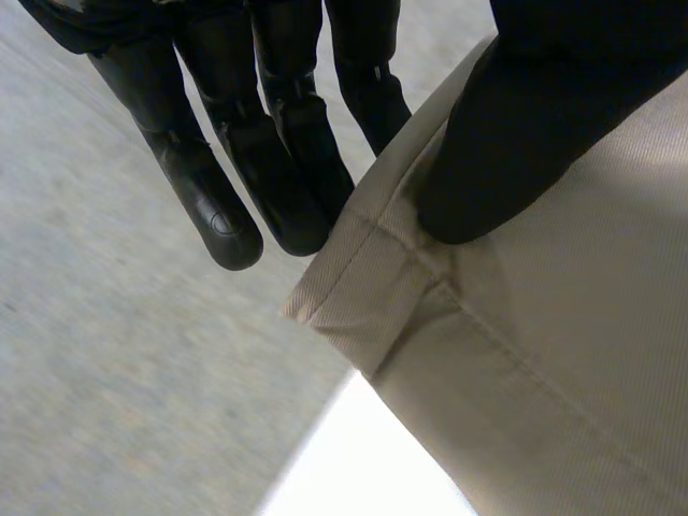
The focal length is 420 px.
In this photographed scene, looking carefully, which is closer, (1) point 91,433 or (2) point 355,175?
(1) point 91,433

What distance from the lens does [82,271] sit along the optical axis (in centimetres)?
49.3

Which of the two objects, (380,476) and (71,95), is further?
(71,95)

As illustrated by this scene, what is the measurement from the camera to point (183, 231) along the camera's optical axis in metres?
0.528

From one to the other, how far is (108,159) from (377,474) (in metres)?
0.467

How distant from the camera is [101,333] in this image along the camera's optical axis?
0.493 m

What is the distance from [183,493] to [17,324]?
27.3 centimetres

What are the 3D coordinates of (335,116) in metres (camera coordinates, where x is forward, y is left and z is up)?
(0.597, 0.013, 0.205)

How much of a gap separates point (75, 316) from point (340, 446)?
33.8cm

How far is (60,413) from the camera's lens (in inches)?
18.67

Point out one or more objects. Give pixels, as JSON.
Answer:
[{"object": "hem", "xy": [366, 284]}]

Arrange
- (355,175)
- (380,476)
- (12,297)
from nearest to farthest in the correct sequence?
(380,476) → (12,297) → (355,175)

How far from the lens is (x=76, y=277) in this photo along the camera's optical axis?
1.612 ft

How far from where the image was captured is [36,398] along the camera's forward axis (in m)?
0.469

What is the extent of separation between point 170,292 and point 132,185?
0.141 meters

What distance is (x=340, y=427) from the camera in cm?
47.4

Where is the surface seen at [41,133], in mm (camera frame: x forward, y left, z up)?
(495, 360, 152)

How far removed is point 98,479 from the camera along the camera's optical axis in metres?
0.479
